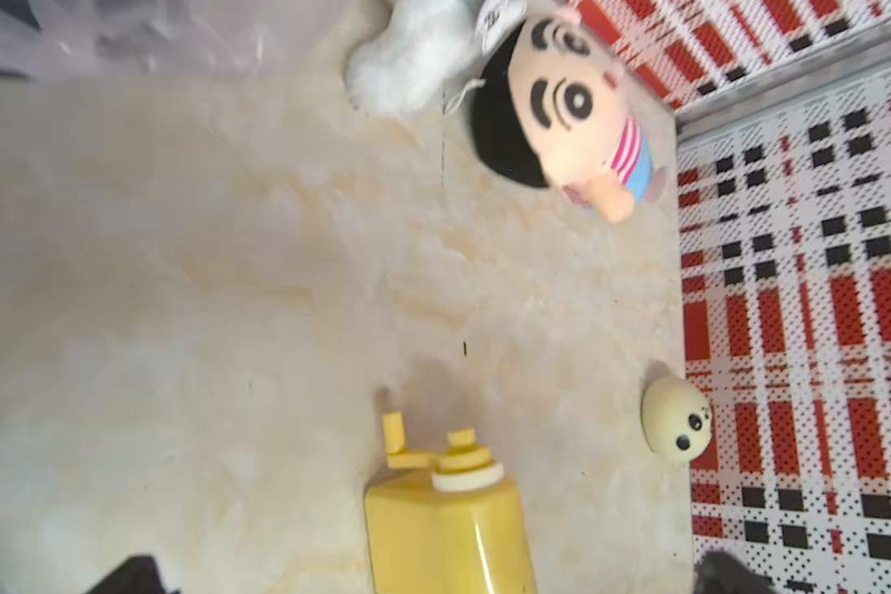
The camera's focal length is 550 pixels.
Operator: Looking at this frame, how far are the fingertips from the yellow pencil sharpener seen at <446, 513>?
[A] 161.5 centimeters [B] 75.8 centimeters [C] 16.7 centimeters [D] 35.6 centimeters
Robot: C
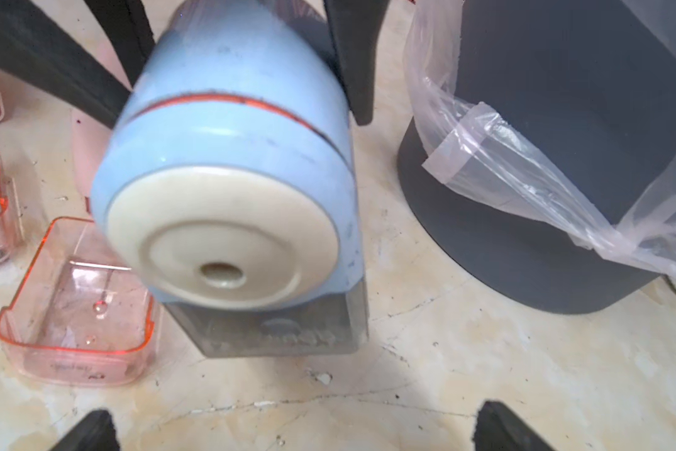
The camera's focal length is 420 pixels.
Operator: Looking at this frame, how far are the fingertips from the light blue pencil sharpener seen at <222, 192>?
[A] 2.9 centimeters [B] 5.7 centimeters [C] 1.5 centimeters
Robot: B
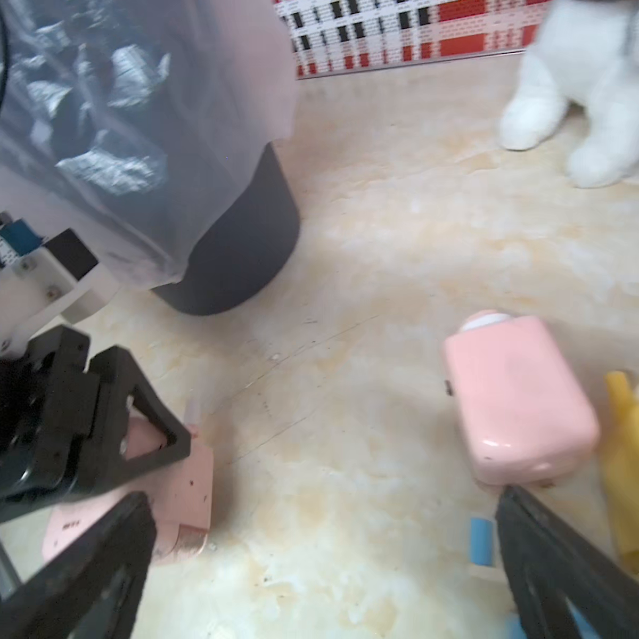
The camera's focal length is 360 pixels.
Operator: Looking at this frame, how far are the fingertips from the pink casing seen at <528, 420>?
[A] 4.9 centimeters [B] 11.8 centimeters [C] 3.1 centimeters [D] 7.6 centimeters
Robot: B
